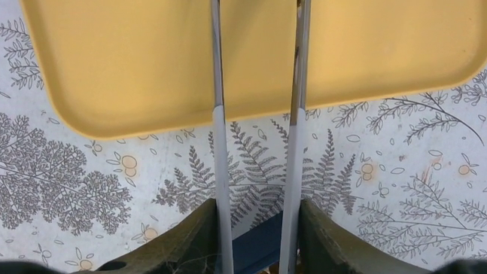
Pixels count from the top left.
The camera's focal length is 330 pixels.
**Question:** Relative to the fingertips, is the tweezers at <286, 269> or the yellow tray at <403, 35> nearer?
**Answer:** tweezers

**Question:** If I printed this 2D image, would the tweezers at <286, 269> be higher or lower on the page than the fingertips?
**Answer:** lower

